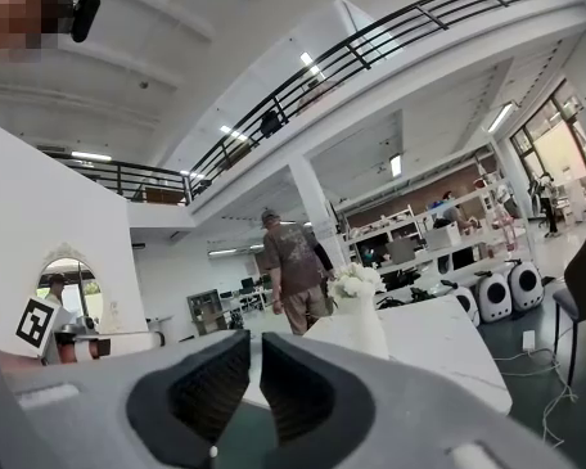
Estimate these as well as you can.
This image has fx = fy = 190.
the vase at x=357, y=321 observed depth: 1.7 ft
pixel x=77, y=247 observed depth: 2.7 ft
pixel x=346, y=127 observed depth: 6.9 ft
